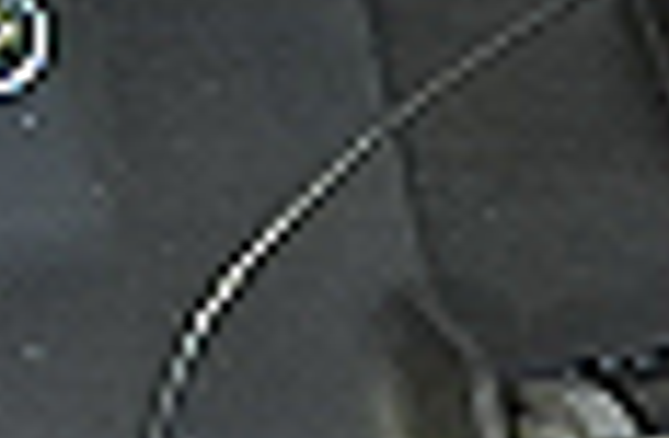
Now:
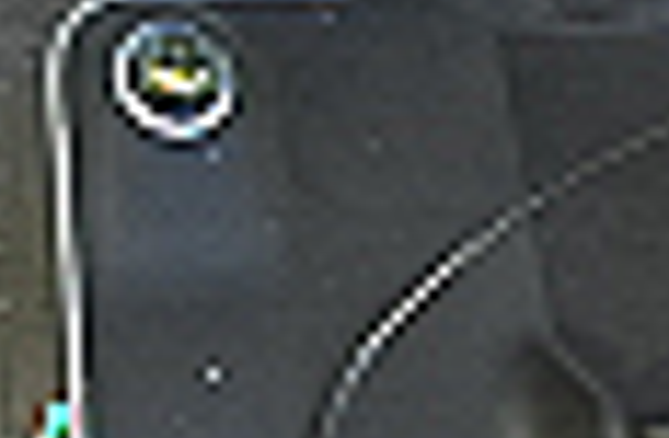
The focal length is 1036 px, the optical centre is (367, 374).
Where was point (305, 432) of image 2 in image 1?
[143, 413]
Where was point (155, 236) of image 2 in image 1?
out of view
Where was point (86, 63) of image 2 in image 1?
out of view
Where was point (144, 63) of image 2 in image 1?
out of view
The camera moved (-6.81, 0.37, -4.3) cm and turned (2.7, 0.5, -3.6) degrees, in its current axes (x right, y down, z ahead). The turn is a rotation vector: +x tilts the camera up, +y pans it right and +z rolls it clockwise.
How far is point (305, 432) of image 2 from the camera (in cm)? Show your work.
In image 1: (143, 413)
Lens distortion: small
Corrected for the turn = (143, 413) rotated by (-2.7, -0.5, 3.6) degrees = (129, 448)
Shift in x = 129 − 305 = -176 px
Pixels from centre = 129 − 367 = -238 px
Depth = (focal length × move right − pixels from centre × move ahead) ÷ shift = (1036 × (-6.81) − (-238) × (-4.3)) ÷ (-176) = (-7055.16 − 1023.4) ÷ (-176) = -8078.56 ÷ (-176) = 45.9 cm
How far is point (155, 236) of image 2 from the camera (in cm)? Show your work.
In image 1: out of view, so can't triangulate
Depth by eye ≈ 45.9 cm
